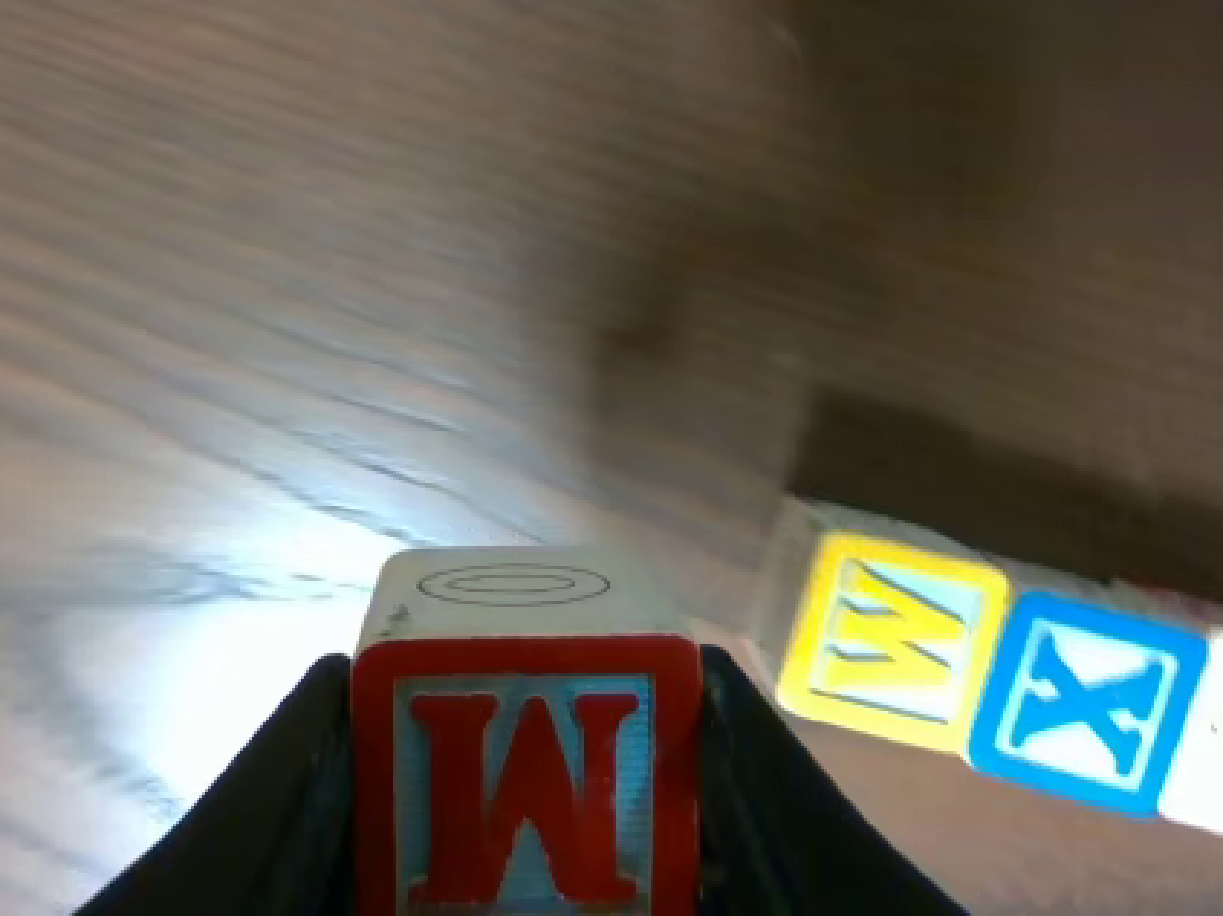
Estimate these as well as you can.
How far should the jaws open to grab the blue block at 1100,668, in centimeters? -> 2.9 centimeters
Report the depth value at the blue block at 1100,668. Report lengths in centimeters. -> 14.3 centimeters
